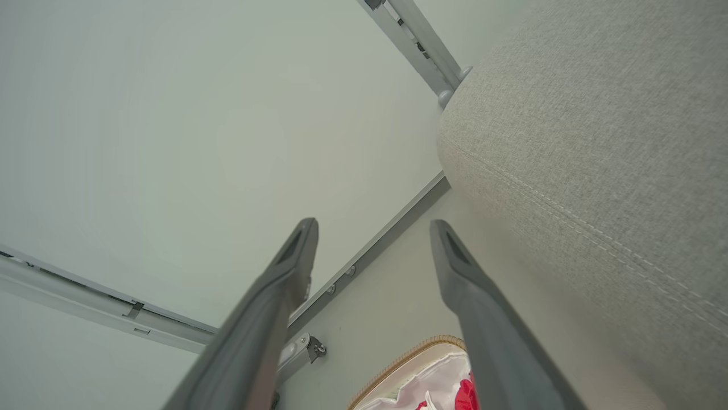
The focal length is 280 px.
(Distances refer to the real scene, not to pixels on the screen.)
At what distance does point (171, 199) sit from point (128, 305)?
1.271 feet

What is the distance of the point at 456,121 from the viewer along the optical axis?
364mm

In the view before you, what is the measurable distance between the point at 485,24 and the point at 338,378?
967 millimetres

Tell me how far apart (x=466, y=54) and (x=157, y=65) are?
0.66 meters

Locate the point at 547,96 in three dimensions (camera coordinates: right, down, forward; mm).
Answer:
(164, -116, 243)

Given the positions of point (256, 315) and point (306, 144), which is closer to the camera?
point (256, 315)

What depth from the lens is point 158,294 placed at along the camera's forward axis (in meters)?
0.84

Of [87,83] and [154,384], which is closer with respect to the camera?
[87,83]

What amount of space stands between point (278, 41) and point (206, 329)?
903 millimetres

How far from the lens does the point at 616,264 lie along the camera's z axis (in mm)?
174

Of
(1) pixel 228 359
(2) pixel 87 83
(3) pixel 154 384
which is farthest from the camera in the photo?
(3) pixel 154 384

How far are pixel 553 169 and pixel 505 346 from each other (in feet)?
0.70

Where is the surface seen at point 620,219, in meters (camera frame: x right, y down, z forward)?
(0.163, -0.004, 0.171)

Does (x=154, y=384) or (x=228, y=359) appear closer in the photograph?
(x=228, y=359)

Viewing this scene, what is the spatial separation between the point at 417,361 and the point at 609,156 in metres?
0.41

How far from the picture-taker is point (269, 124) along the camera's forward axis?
2.101 feet

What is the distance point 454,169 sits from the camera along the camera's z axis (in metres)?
0.38

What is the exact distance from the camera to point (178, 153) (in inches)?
25.00

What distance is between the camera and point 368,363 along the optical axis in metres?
0.73

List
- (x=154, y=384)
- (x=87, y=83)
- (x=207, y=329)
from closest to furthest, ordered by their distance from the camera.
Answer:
1. (x=87, y=83)
2. (x=154, y=384)
3. (x=207, y=329)

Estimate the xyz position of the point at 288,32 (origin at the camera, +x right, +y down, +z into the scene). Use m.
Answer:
(-0.155, -0.394, 0.553)

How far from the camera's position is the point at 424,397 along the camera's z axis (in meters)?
0.49

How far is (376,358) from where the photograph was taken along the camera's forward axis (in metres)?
0.72
